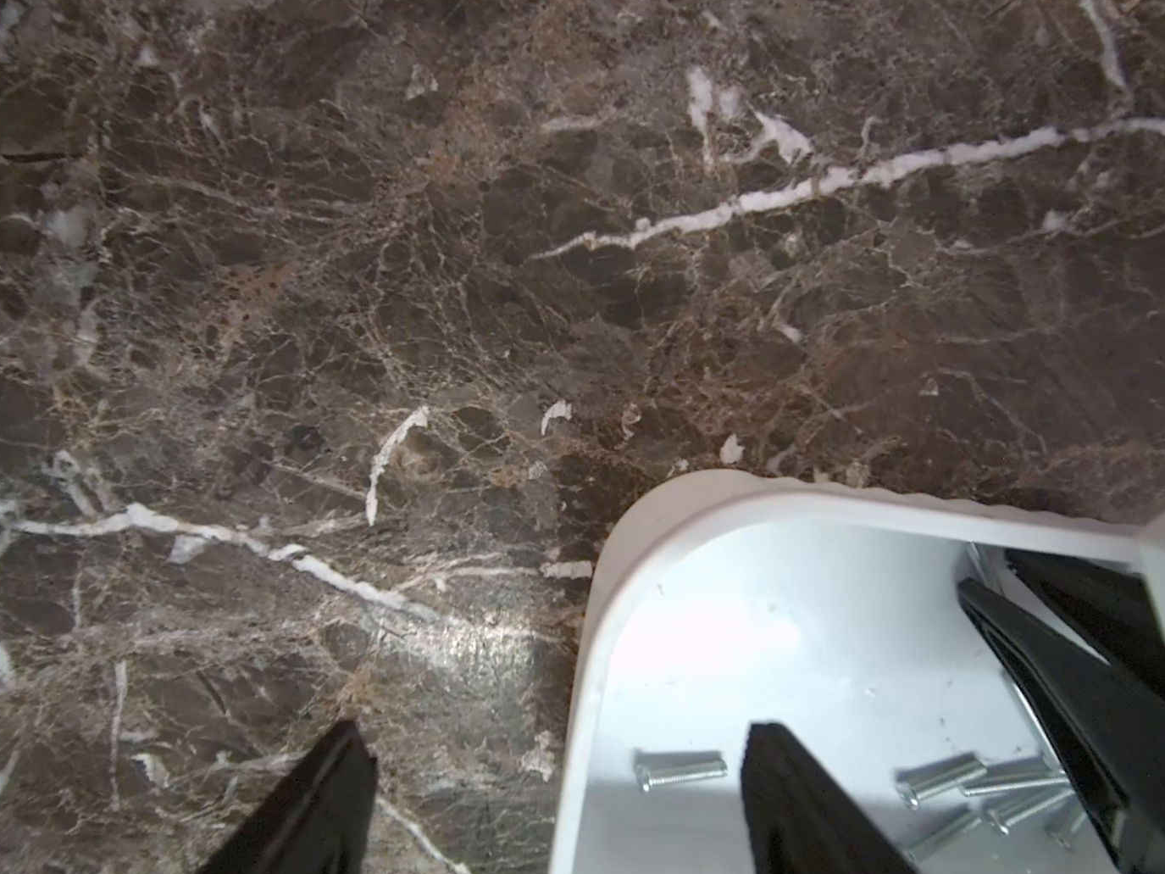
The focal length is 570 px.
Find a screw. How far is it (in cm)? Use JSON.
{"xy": [935, 778], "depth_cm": 21.6}
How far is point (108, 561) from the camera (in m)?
0.186
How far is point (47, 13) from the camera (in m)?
0.158
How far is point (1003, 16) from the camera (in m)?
0.175
